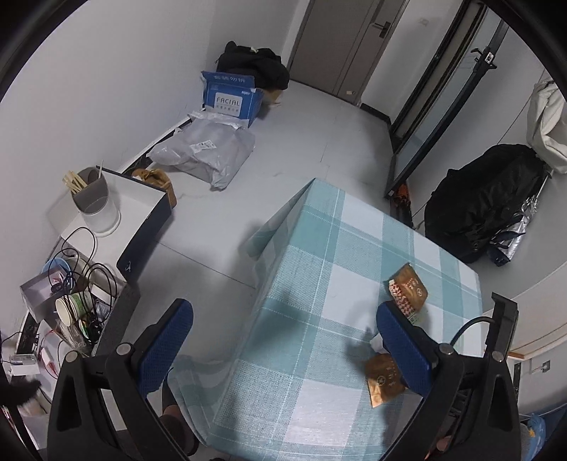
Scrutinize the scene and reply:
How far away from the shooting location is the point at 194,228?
2.366ft

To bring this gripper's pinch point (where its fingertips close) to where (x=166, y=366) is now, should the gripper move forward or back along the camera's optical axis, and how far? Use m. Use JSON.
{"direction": "back", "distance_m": 0.058}

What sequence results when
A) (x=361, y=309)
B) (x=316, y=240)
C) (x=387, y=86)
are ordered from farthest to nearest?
1. (x=387, y=86)
2. (x=316, y=240)
3. (x=361, y=309)

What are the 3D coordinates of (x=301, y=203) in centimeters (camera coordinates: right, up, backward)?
(2.8, 5.7, -32.4)

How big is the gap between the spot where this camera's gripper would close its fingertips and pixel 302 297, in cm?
11.2

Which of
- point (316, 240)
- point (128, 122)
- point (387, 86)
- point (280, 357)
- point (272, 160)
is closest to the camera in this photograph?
point (280, 357)

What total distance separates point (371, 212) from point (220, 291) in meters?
0.496

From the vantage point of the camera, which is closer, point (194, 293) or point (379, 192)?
point (194, 293)

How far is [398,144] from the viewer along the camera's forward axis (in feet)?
5.115

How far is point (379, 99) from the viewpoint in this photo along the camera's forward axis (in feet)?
5.908

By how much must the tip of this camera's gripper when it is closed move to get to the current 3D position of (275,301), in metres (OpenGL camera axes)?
(-0.008, -0.029, -0.095)

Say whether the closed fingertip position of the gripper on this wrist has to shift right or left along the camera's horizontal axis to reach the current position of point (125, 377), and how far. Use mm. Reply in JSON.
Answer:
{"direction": "left", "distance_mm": 50}

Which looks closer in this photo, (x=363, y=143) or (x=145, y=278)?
(x=145, y=278)

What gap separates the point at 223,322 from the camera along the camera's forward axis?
23.47 inches

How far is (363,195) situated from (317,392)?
41.11 inches

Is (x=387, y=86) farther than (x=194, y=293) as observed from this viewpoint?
Yes

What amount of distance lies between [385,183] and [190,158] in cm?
108.3

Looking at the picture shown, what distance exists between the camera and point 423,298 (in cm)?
27.3

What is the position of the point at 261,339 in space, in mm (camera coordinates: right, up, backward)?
(-21, -97, -201)

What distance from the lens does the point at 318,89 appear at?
1926 millimetres

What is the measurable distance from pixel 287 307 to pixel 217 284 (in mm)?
477

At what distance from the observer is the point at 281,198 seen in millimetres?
901

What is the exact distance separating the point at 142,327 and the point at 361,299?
1.967 feet

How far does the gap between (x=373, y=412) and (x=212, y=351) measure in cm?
48.7

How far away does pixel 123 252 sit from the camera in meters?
0.396

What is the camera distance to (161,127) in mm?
777

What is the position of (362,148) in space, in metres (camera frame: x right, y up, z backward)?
(0.563, 0.656, -1.373)
